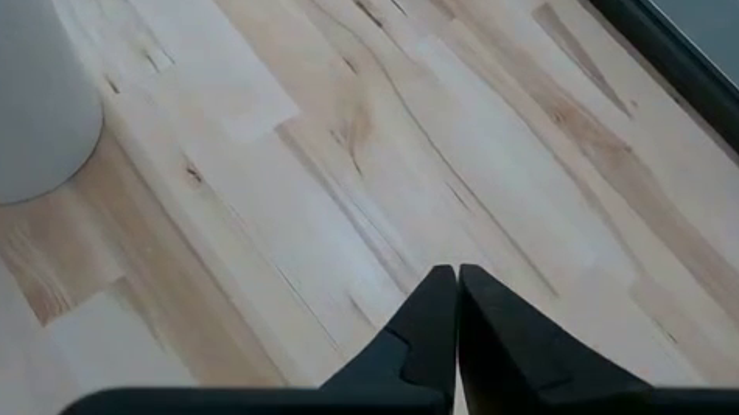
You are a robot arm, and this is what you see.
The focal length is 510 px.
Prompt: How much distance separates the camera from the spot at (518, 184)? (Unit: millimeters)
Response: 311

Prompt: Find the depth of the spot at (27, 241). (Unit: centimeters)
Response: 27.8

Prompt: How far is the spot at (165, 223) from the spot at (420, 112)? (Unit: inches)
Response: 6.5

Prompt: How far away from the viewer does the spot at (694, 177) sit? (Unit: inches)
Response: 12.7

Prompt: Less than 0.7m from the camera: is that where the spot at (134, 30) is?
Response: Yes

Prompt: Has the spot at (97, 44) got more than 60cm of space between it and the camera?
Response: No

